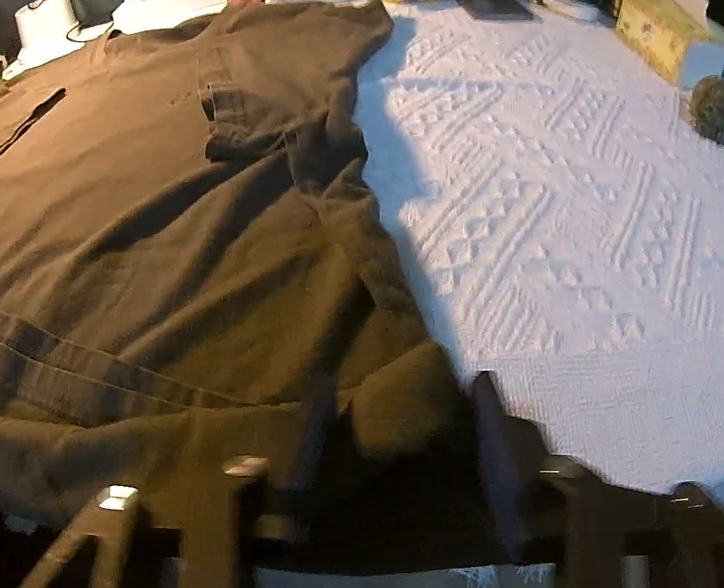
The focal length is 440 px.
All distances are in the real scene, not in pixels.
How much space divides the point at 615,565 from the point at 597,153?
226 millimetres

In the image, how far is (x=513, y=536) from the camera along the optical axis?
6.4 centimetres

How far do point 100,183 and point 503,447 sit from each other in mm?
256

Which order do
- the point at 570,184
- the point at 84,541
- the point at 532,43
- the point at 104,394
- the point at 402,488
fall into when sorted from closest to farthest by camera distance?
the point at 84,541 → the point at 402,488 → the point at 104,394 → the point at 570,184 → the point at 532,43

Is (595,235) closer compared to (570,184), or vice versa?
(595,235)

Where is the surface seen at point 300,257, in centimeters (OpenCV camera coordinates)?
(-2.6, -1.5, 18.1)

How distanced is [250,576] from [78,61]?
0.529 metres

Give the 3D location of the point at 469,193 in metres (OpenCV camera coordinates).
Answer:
(0.051, -0.048, 0.202)

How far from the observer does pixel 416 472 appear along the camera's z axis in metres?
0.124

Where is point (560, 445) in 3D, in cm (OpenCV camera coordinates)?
(6.4, 5.2, 12.9)

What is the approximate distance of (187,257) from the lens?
7.29 inches

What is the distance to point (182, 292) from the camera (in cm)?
17.5

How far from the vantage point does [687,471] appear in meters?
0.114

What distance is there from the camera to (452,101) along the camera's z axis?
250 millimetres

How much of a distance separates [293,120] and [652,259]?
0.203m

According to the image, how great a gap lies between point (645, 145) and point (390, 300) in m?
0.197

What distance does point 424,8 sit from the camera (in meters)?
0.369

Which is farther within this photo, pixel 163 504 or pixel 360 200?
pixel 360 200

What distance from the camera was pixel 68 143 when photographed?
263mm

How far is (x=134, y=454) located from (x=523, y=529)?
127mm

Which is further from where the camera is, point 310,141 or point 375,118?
point 375,118

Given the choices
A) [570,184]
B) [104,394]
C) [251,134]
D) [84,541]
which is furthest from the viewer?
[251,134]

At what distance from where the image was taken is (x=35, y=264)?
192 millimetres
